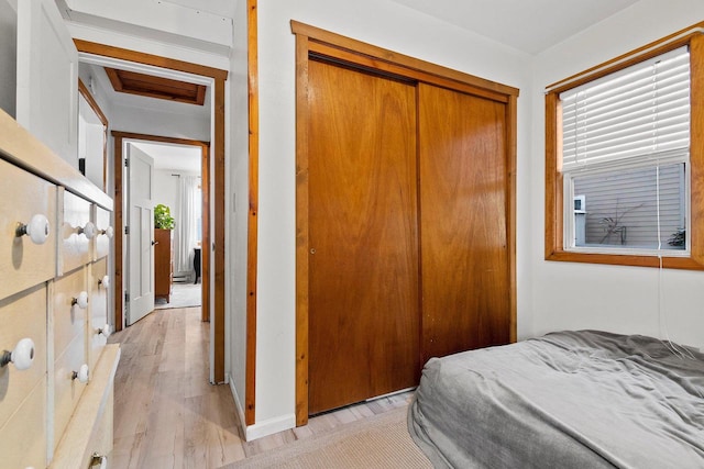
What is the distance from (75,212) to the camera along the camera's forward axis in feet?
2.65

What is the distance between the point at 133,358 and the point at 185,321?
1.21m

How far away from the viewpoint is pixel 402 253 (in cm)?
208

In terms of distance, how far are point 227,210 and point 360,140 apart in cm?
107

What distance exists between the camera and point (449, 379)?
1.46 meters

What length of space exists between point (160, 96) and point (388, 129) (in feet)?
8.08

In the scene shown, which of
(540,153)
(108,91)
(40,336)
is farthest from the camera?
(108,91)

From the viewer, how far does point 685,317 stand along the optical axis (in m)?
1.79

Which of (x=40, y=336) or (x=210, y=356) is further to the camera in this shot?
(x=210, y=356)

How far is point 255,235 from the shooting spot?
1.60 m

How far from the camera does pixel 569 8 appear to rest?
2.03 metres

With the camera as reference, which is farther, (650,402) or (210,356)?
(210,356)

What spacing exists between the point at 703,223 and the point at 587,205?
2.16 ft

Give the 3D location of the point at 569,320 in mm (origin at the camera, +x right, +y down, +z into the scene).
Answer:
(1561, 616, 2346)

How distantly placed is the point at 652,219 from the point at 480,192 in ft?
3.35

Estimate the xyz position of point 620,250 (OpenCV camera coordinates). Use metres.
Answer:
(1.74, 0.11, 2.12)

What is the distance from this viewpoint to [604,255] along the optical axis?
2.16m

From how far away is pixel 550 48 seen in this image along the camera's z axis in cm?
245

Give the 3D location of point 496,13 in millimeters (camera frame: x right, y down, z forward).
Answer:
(921, -1407, 2078)

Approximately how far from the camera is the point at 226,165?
229cm

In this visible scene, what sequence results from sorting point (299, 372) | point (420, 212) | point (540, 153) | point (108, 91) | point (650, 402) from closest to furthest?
point (650, 402), point (299, 372), point (420, 212), point (540, 153), point (108, 91)

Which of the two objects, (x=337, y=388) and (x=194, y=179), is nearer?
(x=337, y=388)

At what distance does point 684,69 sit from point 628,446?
2087 mm
